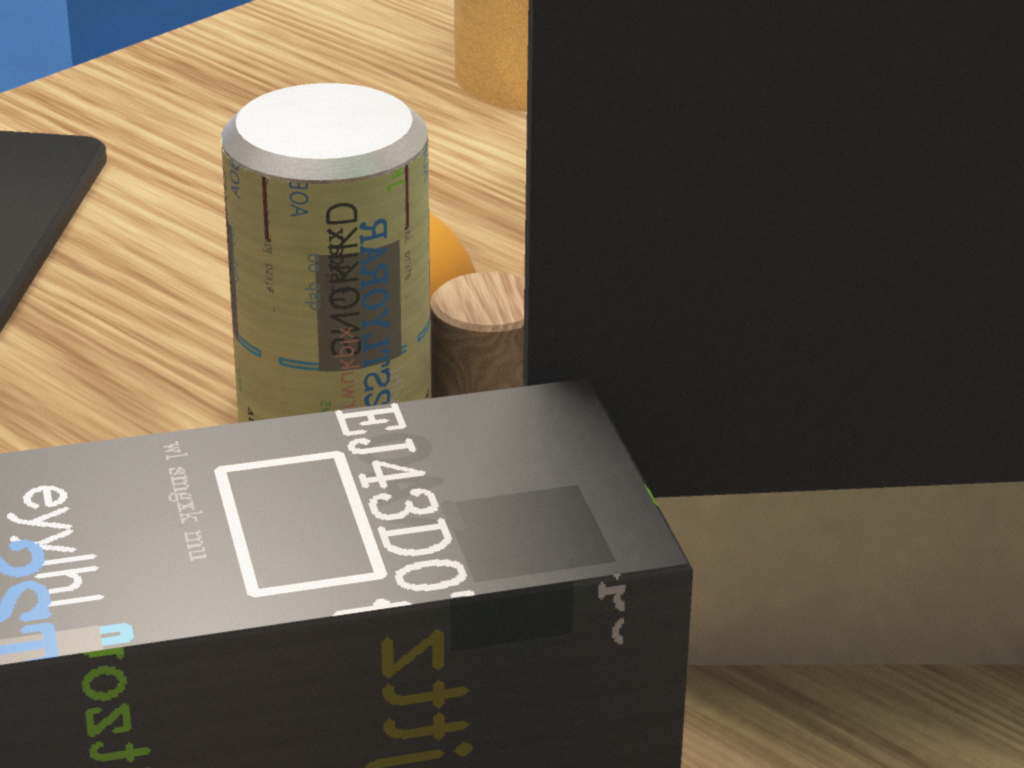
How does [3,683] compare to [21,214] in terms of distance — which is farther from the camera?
[21,214]

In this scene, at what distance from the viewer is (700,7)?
1.332 ft

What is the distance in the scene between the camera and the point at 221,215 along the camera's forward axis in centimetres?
84.0

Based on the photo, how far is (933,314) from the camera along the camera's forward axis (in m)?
0.443

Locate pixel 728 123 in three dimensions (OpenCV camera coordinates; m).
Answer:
(0.039, -0.047, 0.418)

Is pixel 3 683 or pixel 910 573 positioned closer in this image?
pixel 3 683

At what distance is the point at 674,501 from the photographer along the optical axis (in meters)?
0.594

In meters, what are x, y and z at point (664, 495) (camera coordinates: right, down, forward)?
(0.030, 0.022, 0.460)

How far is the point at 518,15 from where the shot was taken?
0.897 meters

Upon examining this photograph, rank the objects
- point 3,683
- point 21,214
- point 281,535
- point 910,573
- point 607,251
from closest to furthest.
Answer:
1. point 3,683
2. point 281,535
3. point 607,251
4. point 910,573
5. point 21,214

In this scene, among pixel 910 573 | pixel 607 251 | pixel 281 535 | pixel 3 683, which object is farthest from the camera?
pixel 910 573

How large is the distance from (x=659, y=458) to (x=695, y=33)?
8.9 cm

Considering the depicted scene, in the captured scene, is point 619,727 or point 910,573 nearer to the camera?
point 619,727

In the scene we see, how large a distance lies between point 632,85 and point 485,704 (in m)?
0.112

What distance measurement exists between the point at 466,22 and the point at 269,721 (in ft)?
1.875

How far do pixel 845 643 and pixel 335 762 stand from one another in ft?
0.851

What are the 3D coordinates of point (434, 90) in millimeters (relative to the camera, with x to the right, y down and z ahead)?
(-31, -118, 933)

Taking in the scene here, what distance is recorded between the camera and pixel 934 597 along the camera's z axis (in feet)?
2.005

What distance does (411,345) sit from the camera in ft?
2.014

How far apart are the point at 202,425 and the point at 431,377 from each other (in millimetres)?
104

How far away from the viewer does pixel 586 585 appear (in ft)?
1.253

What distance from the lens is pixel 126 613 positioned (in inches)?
14.69

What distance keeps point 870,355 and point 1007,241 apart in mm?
34
